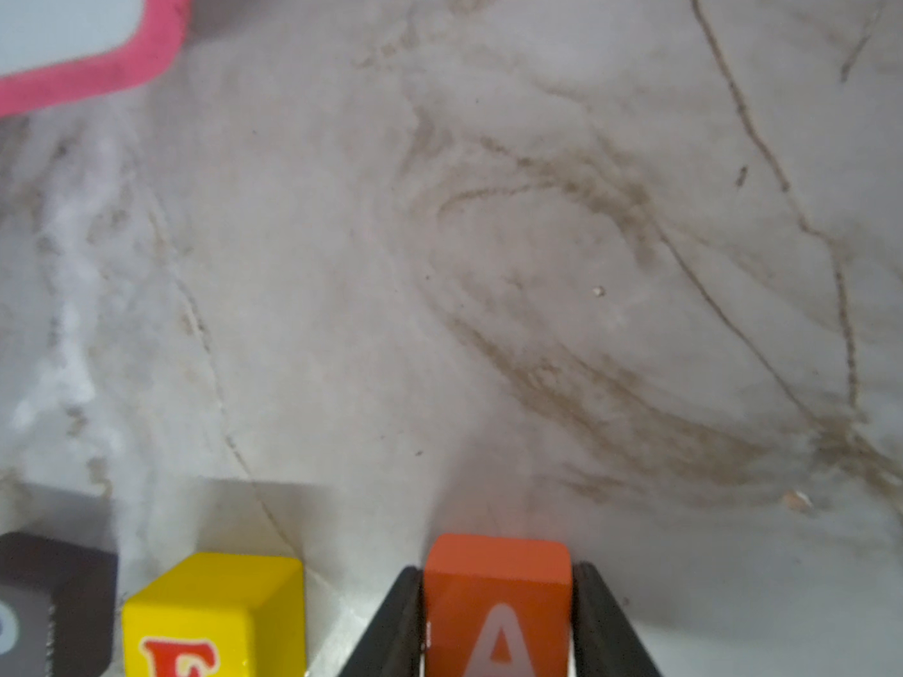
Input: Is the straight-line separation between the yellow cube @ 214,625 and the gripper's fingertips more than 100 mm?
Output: No.
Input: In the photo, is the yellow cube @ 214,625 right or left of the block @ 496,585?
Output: left
